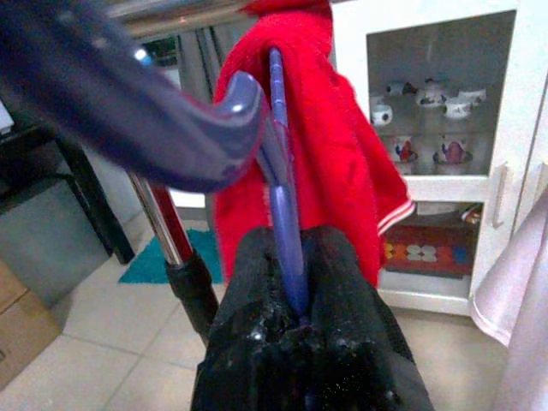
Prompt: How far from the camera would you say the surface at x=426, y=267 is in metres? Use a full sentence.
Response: From the viewpoint of this photo, the surface at x=426, y=267 is 0.920m away.

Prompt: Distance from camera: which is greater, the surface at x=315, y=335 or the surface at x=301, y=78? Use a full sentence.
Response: Of the surface at x=315, y=335 and the surface at x=301, y=78, the one with the larger depth is the surface at x=301, y=78.

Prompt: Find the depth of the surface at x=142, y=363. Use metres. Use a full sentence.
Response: The depth of the surface at x=142, y=363 is 0.994m.

